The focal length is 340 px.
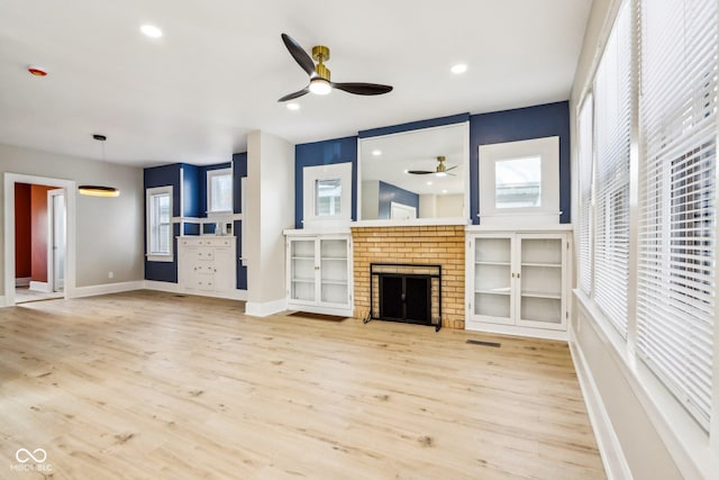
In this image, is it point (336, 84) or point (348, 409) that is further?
point (336, 84)

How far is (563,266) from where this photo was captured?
3939mm

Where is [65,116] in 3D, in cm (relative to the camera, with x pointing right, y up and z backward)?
(-387, 163, -453)

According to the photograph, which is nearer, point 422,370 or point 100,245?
point 422,370

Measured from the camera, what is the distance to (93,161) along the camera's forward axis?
7109 millimetres

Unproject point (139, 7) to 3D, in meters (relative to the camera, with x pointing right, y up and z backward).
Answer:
(-1.55, 1.64, -2.42)

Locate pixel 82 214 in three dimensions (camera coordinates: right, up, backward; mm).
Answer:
(-5594, 522, -6953)

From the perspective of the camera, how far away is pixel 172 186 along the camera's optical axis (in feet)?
24.7

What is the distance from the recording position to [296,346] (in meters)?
3.75

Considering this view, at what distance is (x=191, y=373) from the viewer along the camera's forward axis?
2990mm

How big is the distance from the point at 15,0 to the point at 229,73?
150 centimetres

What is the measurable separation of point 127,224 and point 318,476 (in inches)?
315

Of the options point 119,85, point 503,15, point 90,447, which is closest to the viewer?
point 90,447

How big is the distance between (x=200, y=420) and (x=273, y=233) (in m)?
3.49

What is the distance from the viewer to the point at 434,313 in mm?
4551

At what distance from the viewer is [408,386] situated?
273cm

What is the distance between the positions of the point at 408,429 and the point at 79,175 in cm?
795

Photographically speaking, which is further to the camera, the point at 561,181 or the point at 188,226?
the point at 188,226

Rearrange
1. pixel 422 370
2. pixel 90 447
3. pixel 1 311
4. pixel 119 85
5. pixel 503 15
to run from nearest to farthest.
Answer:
pixel 90 447
pixel 503 15
pixel 422 370
pixel 119 85
pixel 1 311

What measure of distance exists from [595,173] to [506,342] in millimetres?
2166

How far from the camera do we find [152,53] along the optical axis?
3.03 m

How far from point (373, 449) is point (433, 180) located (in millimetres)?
3516

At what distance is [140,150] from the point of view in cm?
635
